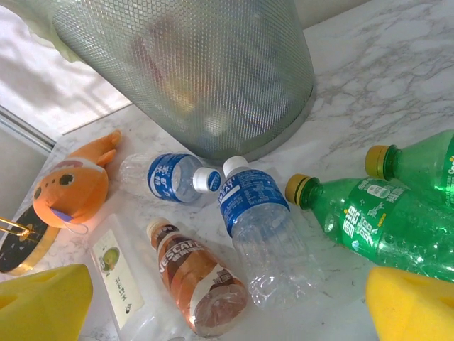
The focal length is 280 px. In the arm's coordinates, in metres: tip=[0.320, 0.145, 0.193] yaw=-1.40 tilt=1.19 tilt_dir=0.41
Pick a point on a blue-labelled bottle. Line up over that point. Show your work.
Blue-labelled bottle: at (259, 220)
Spot straight below the gripper: below the image
Gap right in the image ≈ -0.034 m
Gap up in the image ≈ 0.089 m
Image right, in the arm's axes = (cos(yaw), sin(yaw)) = (cos(-1.40), sin(-1.40)) = (0.170, -0.985)
Image up, in the arm's axes = (-sin(yaw), cos(yaw)) = (0.985, 0.170)
Move = gap right × image right + gap up × image up = -0.034 × (0.170, -0.985) + 0.089 × (0.985, 0.170) = (0.082, 0.049) m
Goal = tip + move = (0.320, 0.145) + (0.082, 0.049) = (0.402, 0.194) m
Length of the move = √(0.082² + 0.049²) = 0.096 m
Already lined up (within 0.02 m)? 0.096 ≥ 0.02, so no
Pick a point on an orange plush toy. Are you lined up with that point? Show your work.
Orange plush toy: at (71, 187)
Spot straight below the gripper: below the image
Gap right in the image ≈ -0.329 m
Gap up in the image ≈ 0.217 m
Image right, in the arm's axes = (cos(yaw), sin(yaw)) = (cos(-1.40), sin(-1.40)) = (0.170, -0.985)
Image up, in the arm's axes = (-sin(yaw), cos(yaw)) = (0.985, 0.170)
Move = gap right × image right + gap up × image up = -0.329 × (0.170, -0.985) + 0.217 × (0.985, 0.170) = (0.158, 0.361) m
Goal = tip + move = (0.320, 0.145) + (0.158, 0.361) = (0.478, 0.506) m
Length of the move = √(0.158² + 0.361²) = 0.394 m
Lined up (within 0.02 m)? 0.394 ≥ 0.02, so no
